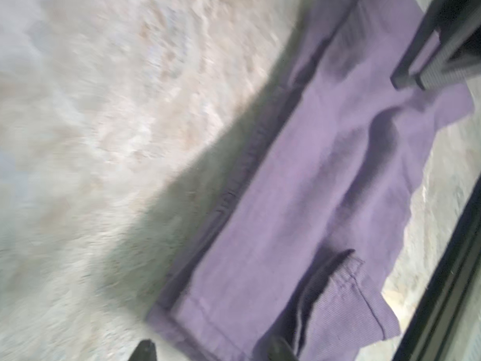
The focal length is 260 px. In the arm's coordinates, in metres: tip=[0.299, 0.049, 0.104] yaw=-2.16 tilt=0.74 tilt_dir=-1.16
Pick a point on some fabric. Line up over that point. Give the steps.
Fabric: pixel (285, 264)
Spot straight below the gripper: (151, 293)
Offset right in the picture ~ 0.112 m
Offset up in the picture ~ 0.012 m
Picture right, in the arm's axes = (cos(yaw), sin(yaw)) = (cos(-2.16), sin(-2.16)) = (-0.556, -0.831)
Picture up, in the arm's axes = (-sin(yaw), cos(yaw)) = (0.831, -0.556)
Move = offset right * picture right + offset up * picture up = 0.112 * (-0.556, -0.831) + 0.012 * (0.831, -0.556) = (-0.052, -0.100) m
Goal = tip + move = (0.299, 0.049) + (-0.052, -0.100) = (0.247, -0.051) m
Distance to move = sqrt((-0.052)**2 + (-0.100)**2) = 0.113 m
Lined up before moving (within 0.02 m)? 0.113 >= 0.02, so no
